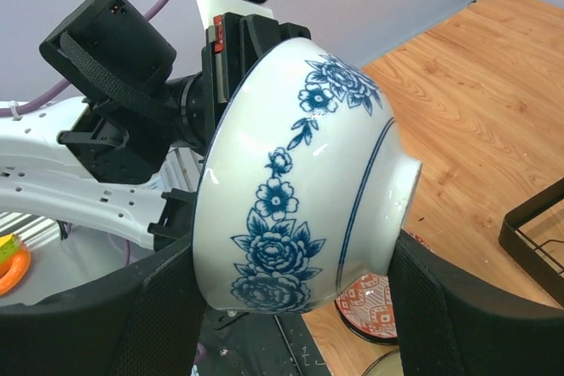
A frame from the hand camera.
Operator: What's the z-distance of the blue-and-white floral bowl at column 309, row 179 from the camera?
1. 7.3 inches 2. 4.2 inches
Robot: 2
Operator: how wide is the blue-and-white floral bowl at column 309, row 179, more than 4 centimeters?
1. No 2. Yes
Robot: 2
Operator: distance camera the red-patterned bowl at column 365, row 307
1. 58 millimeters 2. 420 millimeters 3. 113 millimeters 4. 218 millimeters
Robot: 2
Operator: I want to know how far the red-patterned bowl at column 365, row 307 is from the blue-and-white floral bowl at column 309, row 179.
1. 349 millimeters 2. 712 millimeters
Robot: 1
